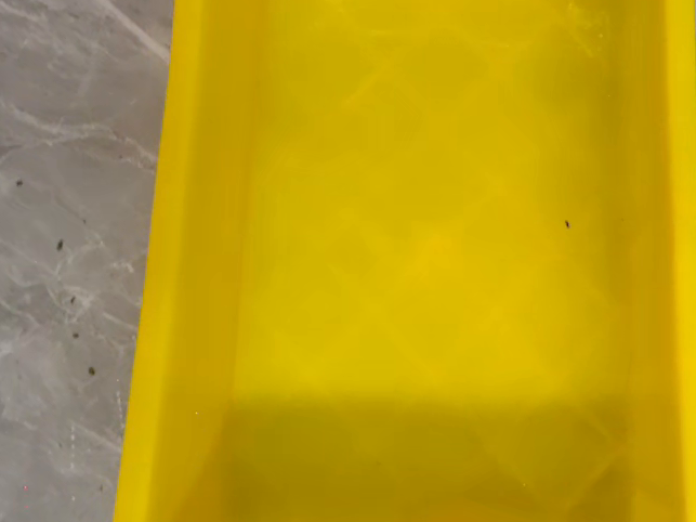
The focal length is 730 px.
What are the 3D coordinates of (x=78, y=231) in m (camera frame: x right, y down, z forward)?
(-0.109, -0.013, 0.334)

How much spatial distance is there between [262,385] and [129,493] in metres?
0.078

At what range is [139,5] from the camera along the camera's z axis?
1.141ft

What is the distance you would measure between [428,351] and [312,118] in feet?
0.346

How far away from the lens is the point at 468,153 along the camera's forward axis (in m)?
0.304

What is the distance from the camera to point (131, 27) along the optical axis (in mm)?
347

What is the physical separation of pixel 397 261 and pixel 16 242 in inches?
6.35

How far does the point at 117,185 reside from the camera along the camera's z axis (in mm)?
334

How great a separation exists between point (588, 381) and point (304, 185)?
139 mm

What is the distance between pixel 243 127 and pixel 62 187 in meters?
0.087

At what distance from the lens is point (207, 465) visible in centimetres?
27.8

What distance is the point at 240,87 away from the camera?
0.299 metres

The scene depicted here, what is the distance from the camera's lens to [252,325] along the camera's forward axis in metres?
0.308

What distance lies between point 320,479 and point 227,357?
0.057 metres

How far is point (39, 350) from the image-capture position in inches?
12.91

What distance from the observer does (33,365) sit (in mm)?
327

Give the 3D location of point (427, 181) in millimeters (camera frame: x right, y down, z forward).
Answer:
(35, -32, 305)

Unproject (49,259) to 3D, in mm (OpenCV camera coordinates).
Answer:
(-120, -2, 334)
